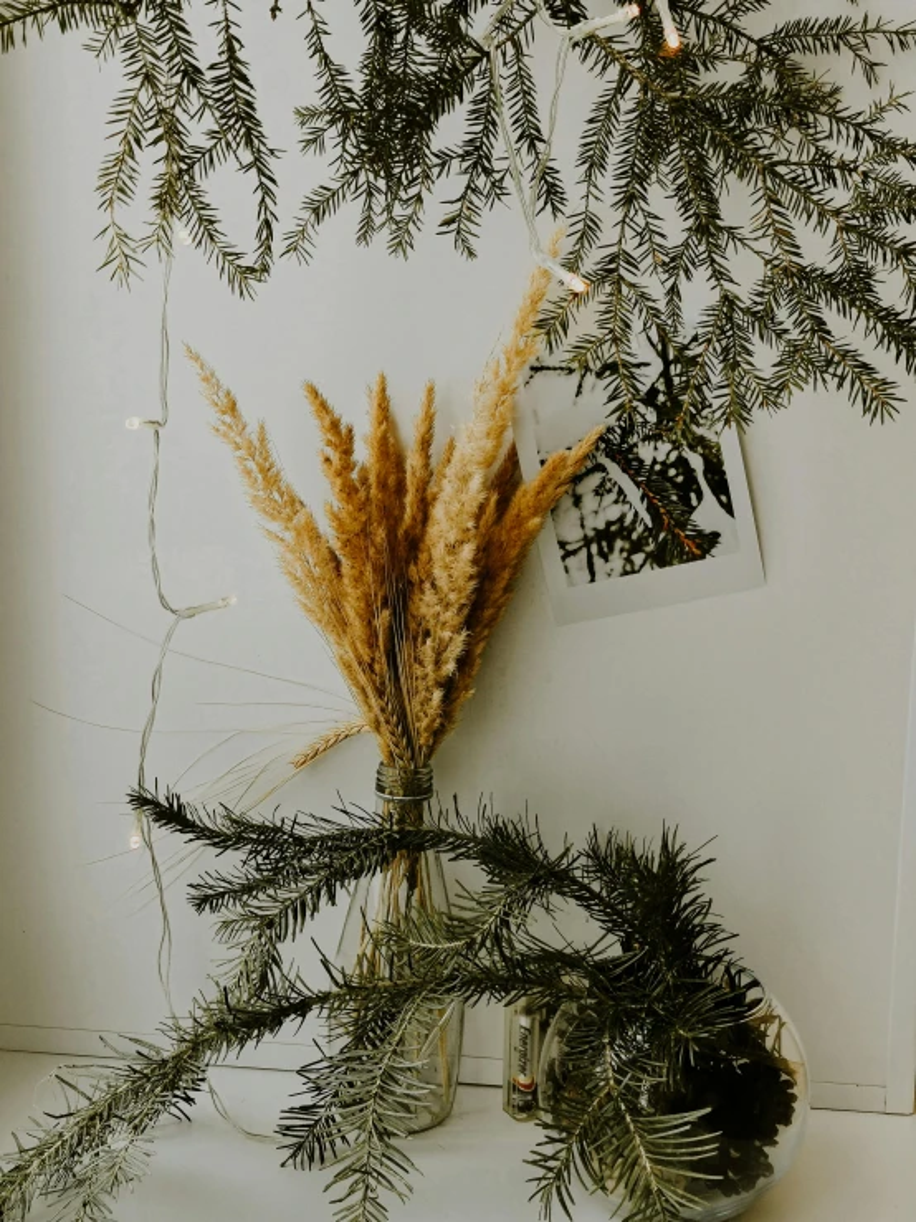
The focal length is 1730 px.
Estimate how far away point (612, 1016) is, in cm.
77.6
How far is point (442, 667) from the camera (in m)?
0.870
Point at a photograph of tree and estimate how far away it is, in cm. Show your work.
Location: (639, 488)
Endpoints: (566, 366), (698, 594)
Size in pixels = sqrt((698 - 566)^2 + (594 - 366)^2) = 263 px
Physical size: about 13.8 cm
Distance from the camera = focal length * physical size / size in pixels = 1730 * 13.8 / 263 = 90.8 cm
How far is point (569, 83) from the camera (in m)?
0.885
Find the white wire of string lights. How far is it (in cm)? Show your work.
Location: (171, 632)
Endpoints: (164, 989), (171, 255)
Size in pixels = sqrt((171 - 164)^2 + (989 - 255)^2) = 734 px
Physical size: about 39.6 cm
Distance from the camera = focal length * physical size / size in pixels = 1730 * 39.6 / 734 = 93.3 cm
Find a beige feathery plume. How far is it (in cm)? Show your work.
Location: (407, 543)
Endpoints: (382, 756), (536, 275)
Size in pixels = sqrt((536 - 382)^2 + (756 - 275)^2) = 505 px
Physical size: about 25.7 cm
Distance from the camera = focal length * physical size / size in pixels = 1730 * 25.7 / 505 = 88.0 cm
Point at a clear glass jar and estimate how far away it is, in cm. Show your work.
Location: (395, 906)
Endpoints: (386, 764), (429, 1128)
Size in pixels = sqrt((429 - 386)^2 + (1128 - 764)^2) = 367 px
Physical size: about 18.8 cm
Distance from the camera = focal length * physical size / size in pixels = 1730 * 18.8 / 367 = 88.6 cm
